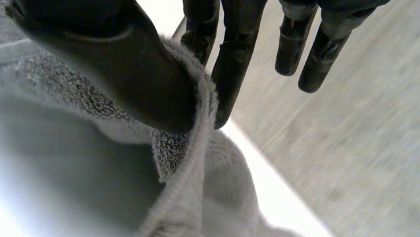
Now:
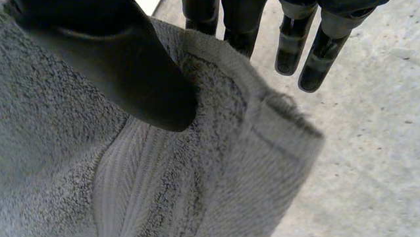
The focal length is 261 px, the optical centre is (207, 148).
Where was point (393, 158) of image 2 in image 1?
out of view
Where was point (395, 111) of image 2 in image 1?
out of view
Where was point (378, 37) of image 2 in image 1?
out of view
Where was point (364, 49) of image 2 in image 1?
out of view
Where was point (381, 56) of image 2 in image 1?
out of view
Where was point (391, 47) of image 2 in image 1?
out of view
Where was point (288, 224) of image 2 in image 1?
out of view
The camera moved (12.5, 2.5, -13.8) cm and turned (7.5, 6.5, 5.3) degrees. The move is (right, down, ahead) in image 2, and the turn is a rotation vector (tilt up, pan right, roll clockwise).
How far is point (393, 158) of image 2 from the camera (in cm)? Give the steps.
Same point in image 1: out of view, so can't triangulate
Estimated depth ≈ 56.9 cm
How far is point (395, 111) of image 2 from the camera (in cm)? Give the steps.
Same point in image 1: out of view, so can't triangulate
Estimated depth ≈ 58.0 cm
